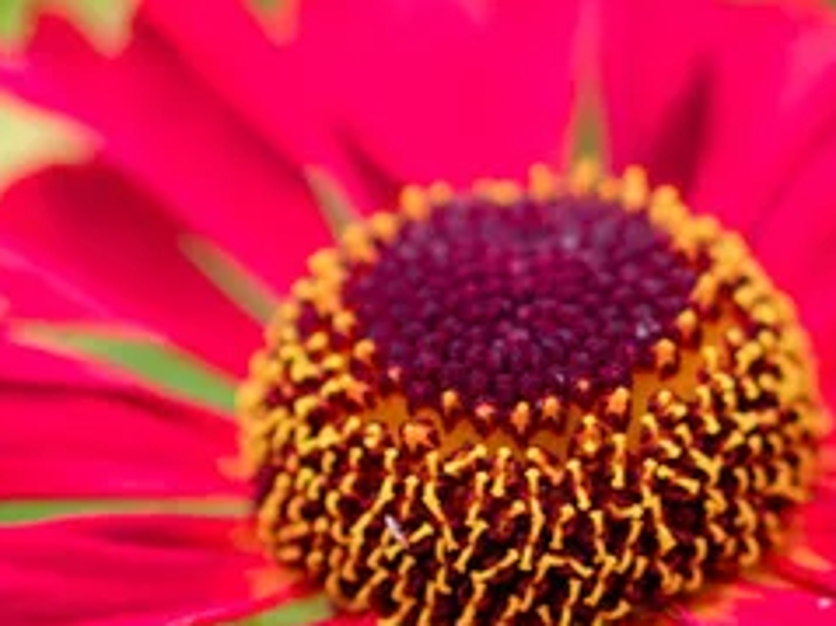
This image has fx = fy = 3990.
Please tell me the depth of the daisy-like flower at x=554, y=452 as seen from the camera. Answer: I'd estimate 128 mm.
